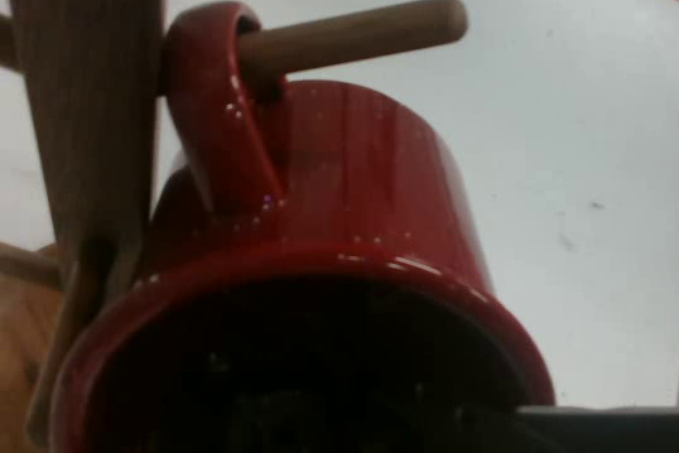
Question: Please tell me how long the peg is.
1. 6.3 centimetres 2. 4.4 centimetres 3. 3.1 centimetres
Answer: 2

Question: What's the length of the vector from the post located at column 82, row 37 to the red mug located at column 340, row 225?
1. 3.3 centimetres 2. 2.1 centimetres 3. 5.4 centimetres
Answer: 3

